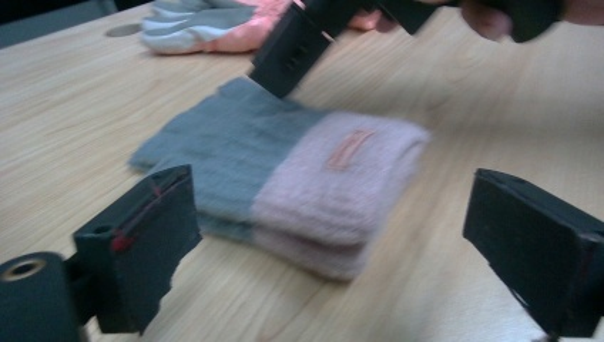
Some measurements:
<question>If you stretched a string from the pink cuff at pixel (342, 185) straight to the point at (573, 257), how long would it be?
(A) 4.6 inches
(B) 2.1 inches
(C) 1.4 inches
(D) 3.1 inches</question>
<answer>(D) 3.1 inches</answer>
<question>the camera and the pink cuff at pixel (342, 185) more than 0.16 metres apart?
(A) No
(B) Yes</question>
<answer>(A) No</answer>
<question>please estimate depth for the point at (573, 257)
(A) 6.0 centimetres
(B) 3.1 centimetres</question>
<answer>(A) 6.0 centimetres</answer>
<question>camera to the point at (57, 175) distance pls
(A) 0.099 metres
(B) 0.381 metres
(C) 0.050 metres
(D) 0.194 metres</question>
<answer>(D) 0.194 metres</answer>
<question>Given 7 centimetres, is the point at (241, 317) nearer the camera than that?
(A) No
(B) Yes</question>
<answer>(A) No</answer>
